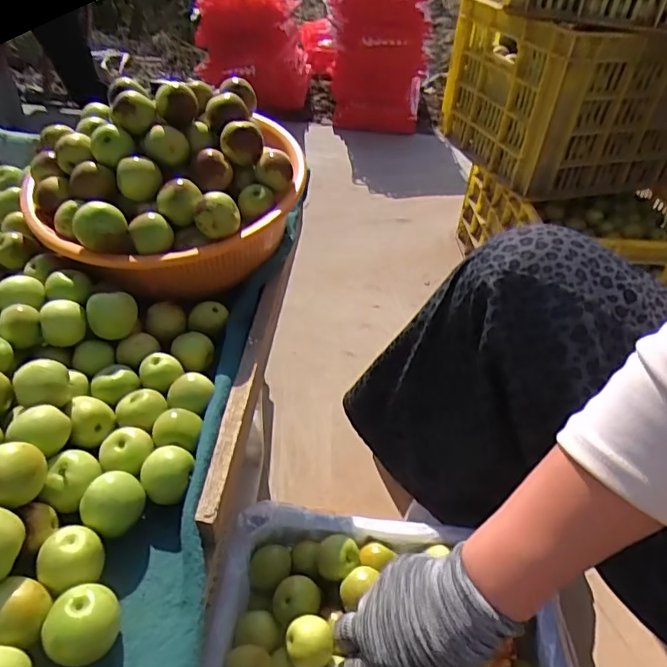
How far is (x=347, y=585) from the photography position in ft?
1.448

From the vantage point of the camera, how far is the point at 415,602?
0.340 metres

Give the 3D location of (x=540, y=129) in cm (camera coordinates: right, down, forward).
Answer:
(35.8, -35.2, 91.3)

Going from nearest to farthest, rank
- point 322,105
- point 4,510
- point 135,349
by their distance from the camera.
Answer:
point 4,510, point 135,349, point 322,105

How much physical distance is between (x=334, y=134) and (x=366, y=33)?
0.363 metres

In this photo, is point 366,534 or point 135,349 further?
point 366,534

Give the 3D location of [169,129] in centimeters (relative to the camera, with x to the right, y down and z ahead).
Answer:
(-14.7, -18.2, 47.1)

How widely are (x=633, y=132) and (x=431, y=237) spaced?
2.007 ft

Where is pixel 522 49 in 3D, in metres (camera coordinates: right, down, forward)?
(0.327, -0.491, 0.915)

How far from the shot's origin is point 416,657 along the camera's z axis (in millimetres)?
325

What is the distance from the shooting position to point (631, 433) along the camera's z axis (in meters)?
0.294

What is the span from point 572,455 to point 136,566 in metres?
0.275

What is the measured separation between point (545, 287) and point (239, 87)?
0.350 metres

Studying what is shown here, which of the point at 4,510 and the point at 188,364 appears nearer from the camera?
the point at 4,510

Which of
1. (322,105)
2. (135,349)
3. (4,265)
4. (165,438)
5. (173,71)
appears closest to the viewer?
(165,438)

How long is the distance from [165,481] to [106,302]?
161 millimetres

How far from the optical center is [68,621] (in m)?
0.269

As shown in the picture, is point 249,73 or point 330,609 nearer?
point 330,609

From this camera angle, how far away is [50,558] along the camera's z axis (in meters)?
0.295

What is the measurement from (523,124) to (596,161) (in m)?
0.164

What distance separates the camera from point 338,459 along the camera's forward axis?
2.772ft

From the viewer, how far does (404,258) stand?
139.7 centimetres

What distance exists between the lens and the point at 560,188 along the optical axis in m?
0.991
